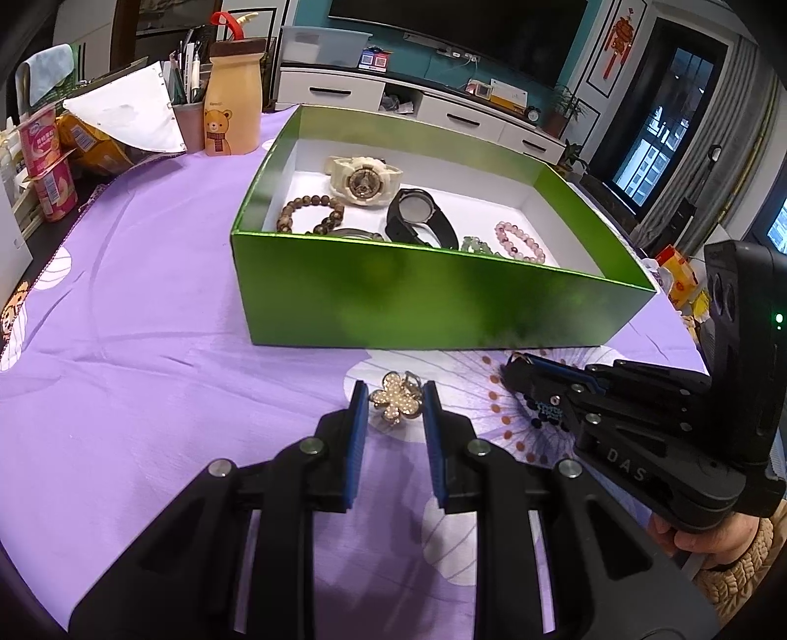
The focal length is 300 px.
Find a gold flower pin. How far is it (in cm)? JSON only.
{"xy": [400, 394], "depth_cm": 12.1}
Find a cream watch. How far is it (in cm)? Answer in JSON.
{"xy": [362, 180], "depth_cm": 23.5}
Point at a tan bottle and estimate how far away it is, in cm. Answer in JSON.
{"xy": [233, 98], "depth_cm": 22.6}
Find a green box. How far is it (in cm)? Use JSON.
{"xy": [307, 290], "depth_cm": 12.1}
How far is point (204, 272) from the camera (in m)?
0.168
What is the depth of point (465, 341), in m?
0.172
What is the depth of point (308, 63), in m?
1.196
